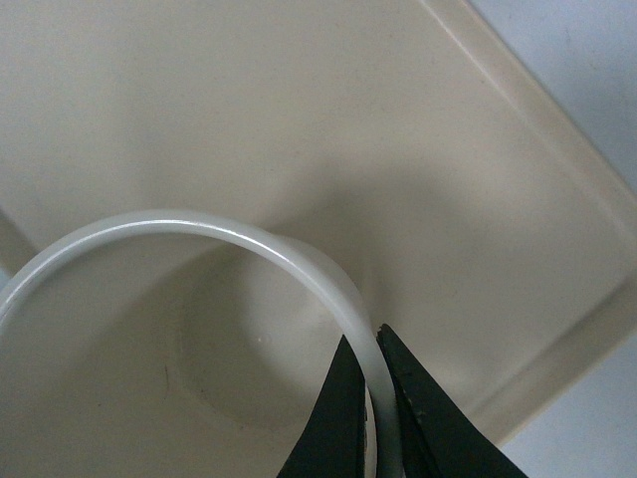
measured depth of pixel (x=51, y=267): 0.078 m
the plate at (x=479, y=200) depth estimate: 0.174 m
pixel (x=98, y=202) observed depth: 0.179 m
depth reading for pixel (x=331, y=116): 0.175 m
